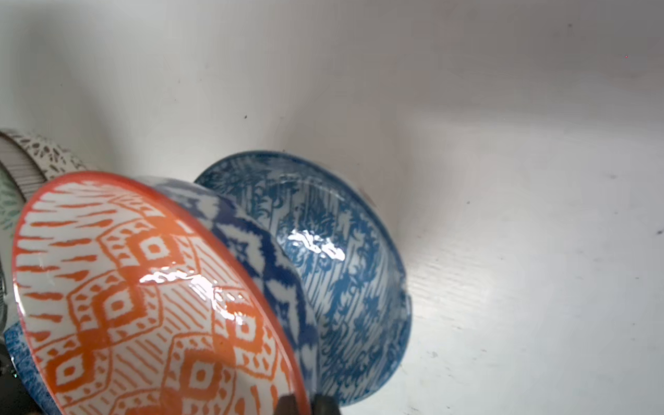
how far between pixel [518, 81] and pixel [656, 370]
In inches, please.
5.2 inches

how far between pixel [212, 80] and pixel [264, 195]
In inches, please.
3.8 inches

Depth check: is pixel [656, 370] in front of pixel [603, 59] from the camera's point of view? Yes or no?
No

